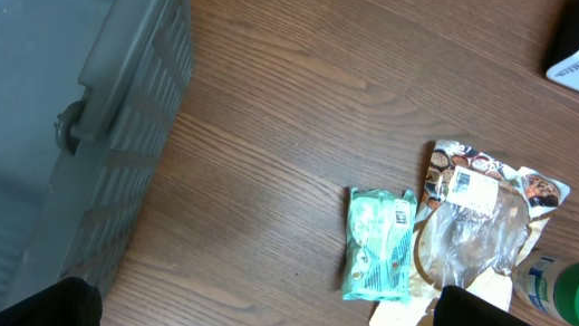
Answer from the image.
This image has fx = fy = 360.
Query: Dragging the teal packet at (382,213) to the right in the image: away from the centre or toward the centre?
Result: away from the centre
Query: Which edge of the image, right or left, is the gripper closer to than the teal packet at (382,213) is?
Result: left
